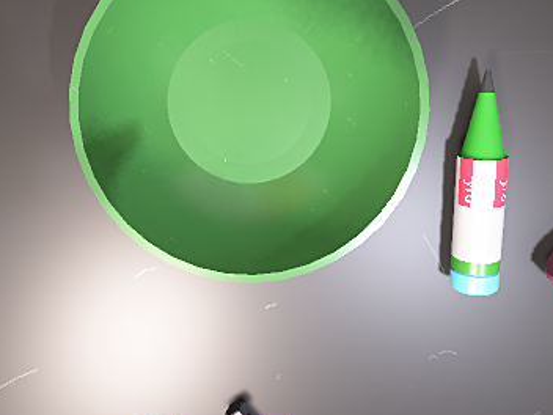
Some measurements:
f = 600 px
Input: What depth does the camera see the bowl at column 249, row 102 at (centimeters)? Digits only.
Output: 23.6
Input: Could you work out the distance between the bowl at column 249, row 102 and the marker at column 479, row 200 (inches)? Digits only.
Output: 3.8
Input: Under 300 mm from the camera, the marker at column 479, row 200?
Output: Yes
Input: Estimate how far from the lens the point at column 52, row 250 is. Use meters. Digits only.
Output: 0.254
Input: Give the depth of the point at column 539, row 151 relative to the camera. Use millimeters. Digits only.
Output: 251
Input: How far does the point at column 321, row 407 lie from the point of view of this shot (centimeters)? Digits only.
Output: 28.0
